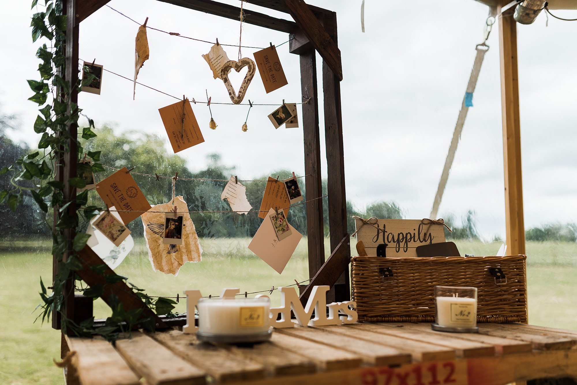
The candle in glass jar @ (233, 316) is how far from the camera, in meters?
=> That's 1.2 meters.
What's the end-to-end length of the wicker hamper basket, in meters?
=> About 0.4 meters, I think.
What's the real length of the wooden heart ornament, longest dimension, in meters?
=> 0.1 meters.
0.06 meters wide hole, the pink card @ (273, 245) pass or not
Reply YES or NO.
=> NO.
